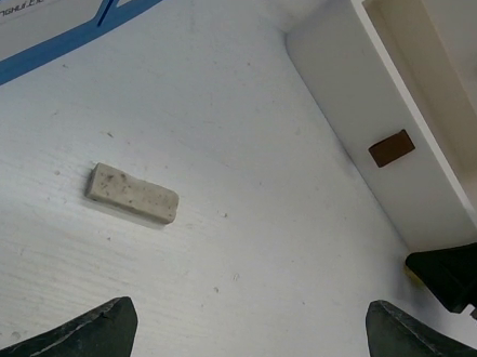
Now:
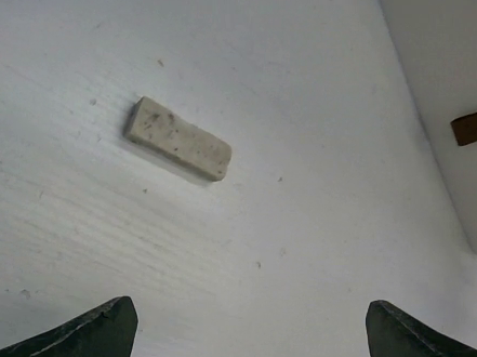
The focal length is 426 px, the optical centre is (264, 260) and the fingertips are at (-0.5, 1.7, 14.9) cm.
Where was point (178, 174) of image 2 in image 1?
[135, 221]
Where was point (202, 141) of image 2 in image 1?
[152, 192]
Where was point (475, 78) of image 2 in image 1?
[379, 110]
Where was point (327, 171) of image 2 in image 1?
[266, 203]
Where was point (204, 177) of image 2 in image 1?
[158, 222]
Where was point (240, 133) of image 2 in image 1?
[184, 182]
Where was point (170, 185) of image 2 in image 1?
[129, 232]
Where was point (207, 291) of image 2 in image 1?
[173, 317]
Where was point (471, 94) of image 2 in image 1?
[379, 124]
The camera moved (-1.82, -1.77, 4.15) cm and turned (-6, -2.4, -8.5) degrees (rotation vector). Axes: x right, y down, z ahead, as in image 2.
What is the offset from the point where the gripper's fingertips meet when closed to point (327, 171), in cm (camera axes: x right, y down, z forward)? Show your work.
Match in image 1: (266, 203)
Lens distortion: small
With the camera's turn undone = (266, 203) rotated by (6, 2.4, 8.5) degrees = (296, 159)
Shift in x = 296 - 327 = -31 px
Pixels from centre = 296 - 264 = 32 px
Depth = (focal length · move right - pixels from centre · move ahead) / shift = (426 · (-1.82) - 32 · 4.15) / (-31) = (-775.32 - 132.8) / (-31) = -908.12 / (-31) = 29.3 cm
Right of the camera = (x - centre x) · depth / focal length = (327 - 264) · 29.3 / 426 = 4.3 cm
Down from the camera = (y - centre y) · depth / focal length = (171 - 260) · 29.3 / 426 = -6.1 cm
Offset = (right, down, depth) - fingertips = (4.3, -6.1, 29.3) - (-0.5, 1.7, 14.9) = (4.8, -7.8, 14.4) cm
Between the fingers? no
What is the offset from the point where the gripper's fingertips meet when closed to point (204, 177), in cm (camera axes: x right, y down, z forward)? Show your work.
Match in image 1: (158, 222)
Lens distortion: small
With the camera's turn undone = (158, 222) rotated by (6, 2.4, 8.5) degrees = (185, 163)
Shift in x = 185 - 204 = -19 px
Pixels from centre = 185 - 264 = -79 px
Depth = (focal length · move right - pixels from centre · move ahead) / shift = (426 · (-1.82) - (-79) · 4.15) / (-19) = (-775.32 - (-327.85)) / (-19) = -447.47 / (-19) = 23.6 cm
Right of the camera = (x - centre x) · depth / focal length = (204 - 264) · 23.6 / 426 = -3.3 cm
Down from the camera = (y - centre y) · depth / focal length = (177 - 260) · 23.6 / 426 = -4.6 cm
Offset = (right, down, depth) - fingertips = (-3.3, -4.6, 23.6) - (-0.5, 1.7, 14.9) = (-2.8, -6.3, 8.7) cm
Between the fingers? no
